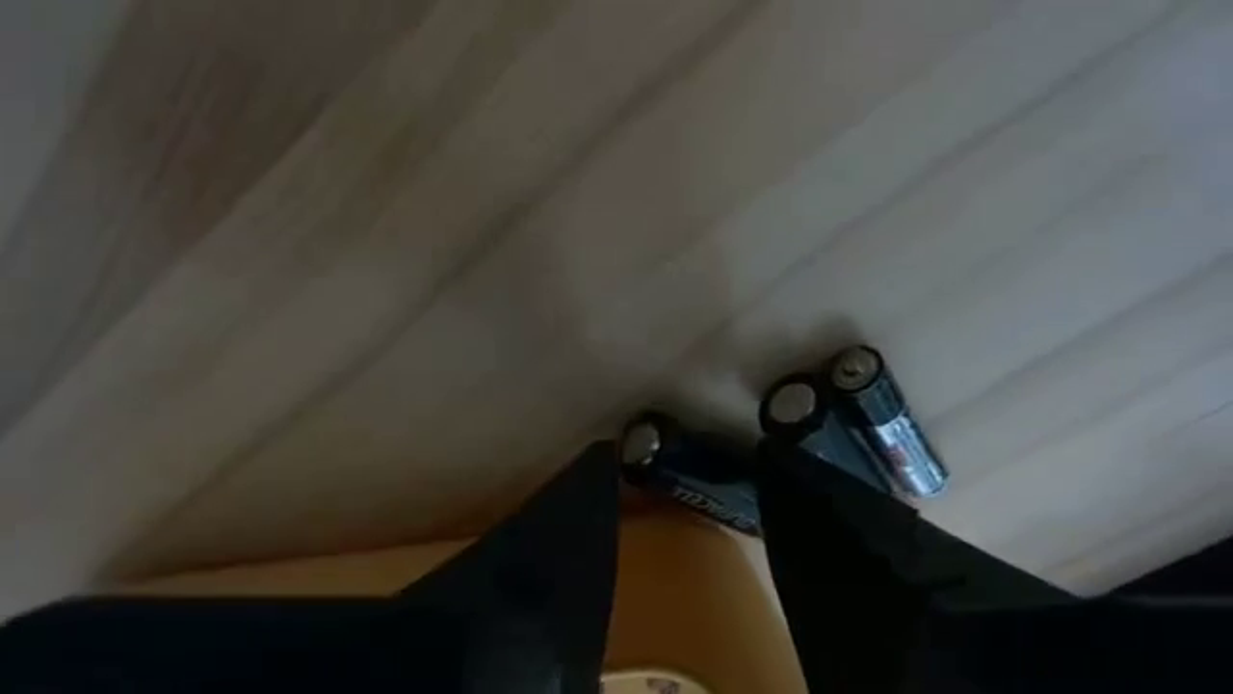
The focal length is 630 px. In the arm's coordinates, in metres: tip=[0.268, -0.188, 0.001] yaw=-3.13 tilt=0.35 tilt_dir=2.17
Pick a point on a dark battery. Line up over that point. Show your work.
Dark battery: pixel (690, 465)
Where the gripper would land: (679, 451)
Offset right in the image ≈ 0.002 m
Offset up in the image ≈ -0.003 m
Image right, in the arm's axes = (cos(yaw), sin(yaw)) = (cos(-3.13), sin(-3.13)) = (-1.000, -0.012)
Image up, in the arm's axes = (-sin(yaw), cos(yaw)) = (0.012, -1.000)
Move = offset right × image right + offset up × image up = 0.002 × (-1.000, -0.012) + (-0.003) × (0.012, -1.000) = (-0.002, 0.003) m
New position = tip + move = (0.268, -0.188) + (-0.002, 0.003) = (0.266, -0.185) m
Distance to move = √((-0.002)² + 0.003²) = 0.004 m
Lined up already (within 0.02 m)? 0.004 < 0.02, so yes
